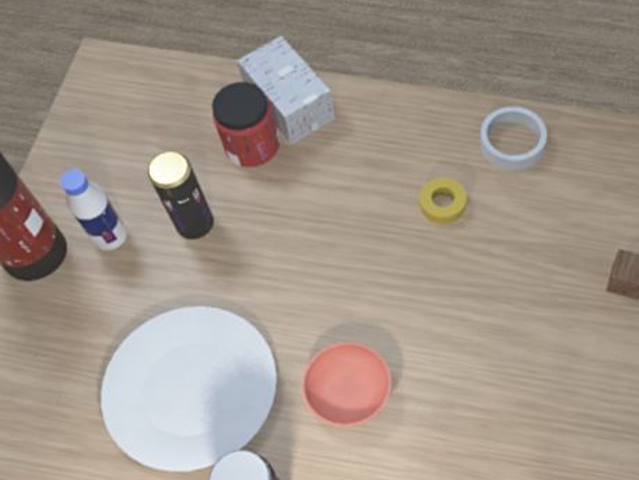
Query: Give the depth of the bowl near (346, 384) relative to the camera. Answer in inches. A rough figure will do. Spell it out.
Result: Forty-two inches.
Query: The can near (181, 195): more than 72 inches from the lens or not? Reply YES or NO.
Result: NO.
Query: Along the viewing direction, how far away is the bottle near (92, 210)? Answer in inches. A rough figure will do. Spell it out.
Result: Forty-four inches.
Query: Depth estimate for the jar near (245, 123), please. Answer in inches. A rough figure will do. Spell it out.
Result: Forty-six inches.
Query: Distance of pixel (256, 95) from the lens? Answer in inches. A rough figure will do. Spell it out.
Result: Forty-seven inches.
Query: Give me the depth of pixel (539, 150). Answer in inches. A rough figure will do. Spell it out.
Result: Forty-six inches.
